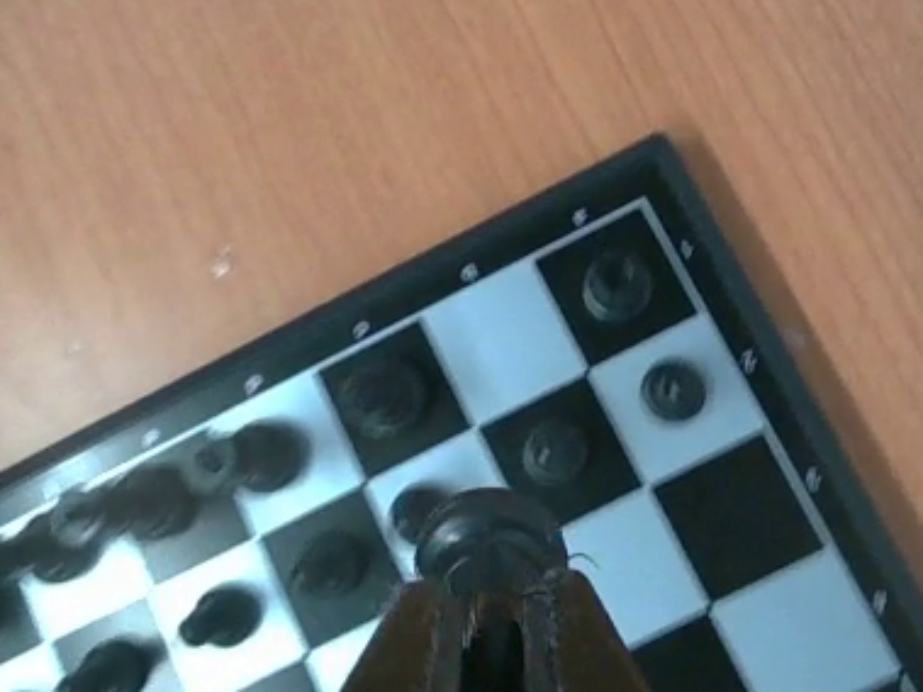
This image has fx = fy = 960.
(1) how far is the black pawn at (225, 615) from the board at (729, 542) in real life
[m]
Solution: approximately 0.125 meters
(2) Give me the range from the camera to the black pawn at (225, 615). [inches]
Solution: approximately 9.3 inches
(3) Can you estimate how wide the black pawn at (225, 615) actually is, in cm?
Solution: approximately 1.8 centimeters
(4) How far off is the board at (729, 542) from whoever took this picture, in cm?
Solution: approximately 22.8 centimeters
